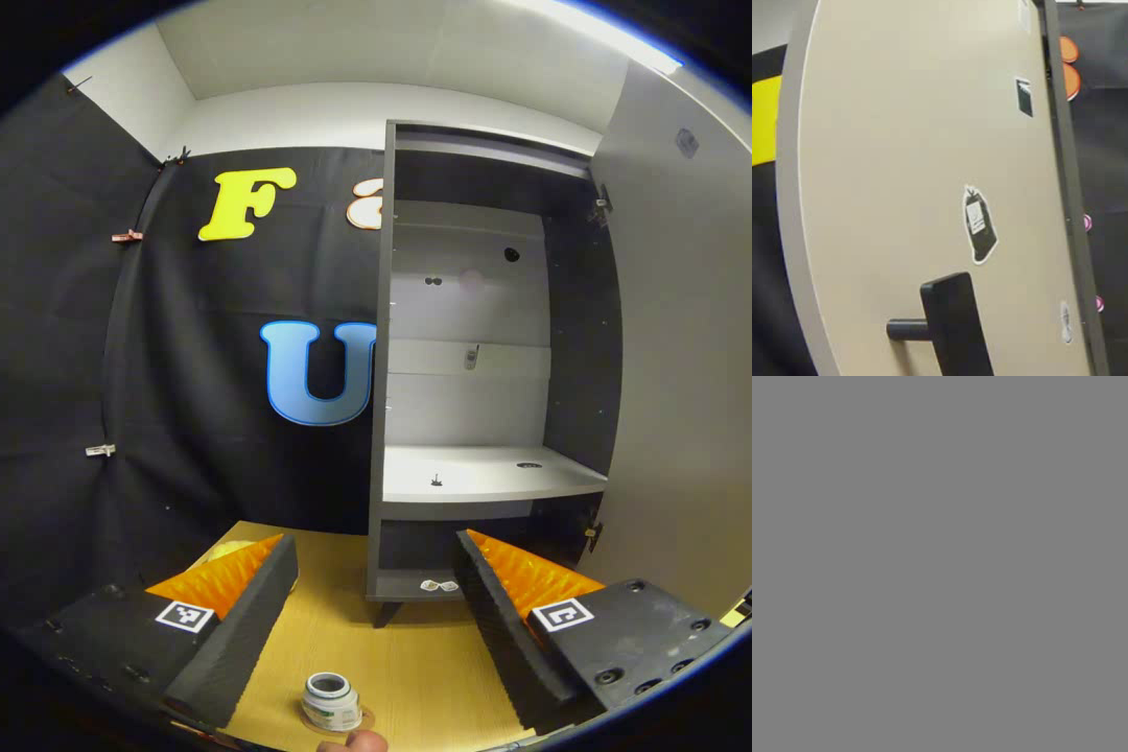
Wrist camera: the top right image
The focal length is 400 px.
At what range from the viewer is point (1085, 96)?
100.7 cm

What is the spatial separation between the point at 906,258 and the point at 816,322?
6.1 centimetres

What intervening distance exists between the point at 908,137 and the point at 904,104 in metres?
0.020

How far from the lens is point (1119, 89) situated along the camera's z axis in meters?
0.995

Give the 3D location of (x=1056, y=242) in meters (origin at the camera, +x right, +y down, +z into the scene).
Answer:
(0.119, 0.063, 0.382)

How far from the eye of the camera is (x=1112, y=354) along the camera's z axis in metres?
0.926

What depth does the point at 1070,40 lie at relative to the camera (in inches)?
40.67

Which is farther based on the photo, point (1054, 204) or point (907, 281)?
point (1054, 204)

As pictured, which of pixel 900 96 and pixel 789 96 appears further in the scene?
pixel 900 96

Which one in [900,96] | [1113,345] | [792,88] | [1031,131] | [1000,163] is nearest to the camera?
[792,88]

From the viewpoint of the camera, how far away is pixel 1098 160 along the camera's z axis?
38.75 inches

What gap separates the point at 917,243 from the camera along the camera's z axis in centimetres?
19.2

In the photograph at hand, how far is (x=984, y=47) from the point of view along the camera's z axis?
30.5 cm

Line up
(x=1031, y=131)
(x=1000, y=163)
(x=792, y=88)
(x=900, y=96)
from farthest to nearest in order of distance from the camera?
(x=1031, y=131), (x=1000, y=163), (x=900, y=96), (x=792, y=88)

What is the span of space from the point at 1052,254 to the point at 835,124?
0.280m

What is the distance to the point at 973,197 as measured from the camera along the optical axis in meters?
0.250

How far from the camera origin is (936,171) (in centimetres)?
22.0

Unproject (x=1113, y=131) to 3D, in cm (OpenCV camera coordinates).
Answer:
(46.7, -18.6, 98.5)

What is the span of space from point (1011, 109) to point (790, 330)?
89.1 cm

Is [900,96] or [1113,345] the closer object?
[900,96]

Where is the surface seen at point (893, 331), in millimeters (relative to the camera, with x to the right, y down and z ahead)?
(-24, 66, 157)

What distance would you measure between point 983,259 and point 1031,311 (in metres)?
0.088

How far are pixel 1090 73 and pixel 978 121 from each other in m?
0.889
